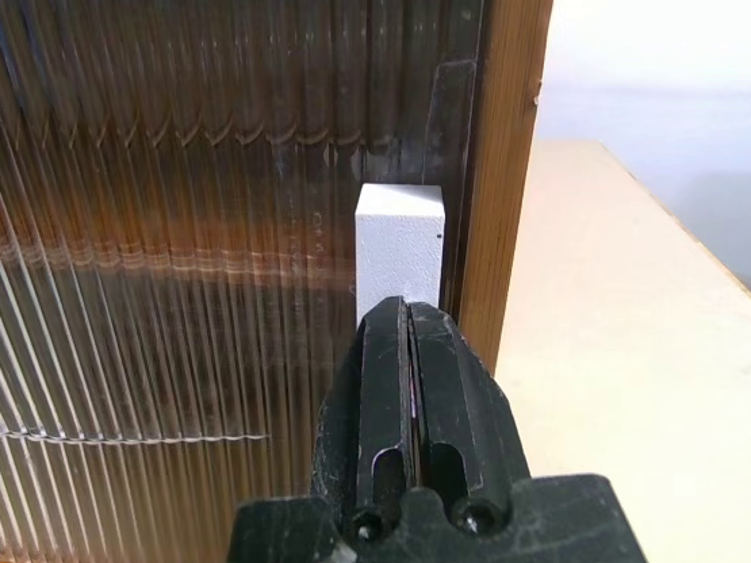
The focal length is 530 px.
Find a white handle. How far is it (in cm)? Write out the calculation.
Location: (401, 246)
Opposite edges: (399, 184), (399, 295)
Span in pixels = 295 - 184 = 111 px
True span ≈ 2.3 cm
Distance from the camera = focal length * true span / span in pixels = 530 * 2.3 / 111 = 11.0 cm
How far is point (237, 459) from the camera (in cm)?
17.6
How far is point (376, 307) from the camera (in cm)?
10.7
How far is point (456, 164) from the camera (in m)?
0.121
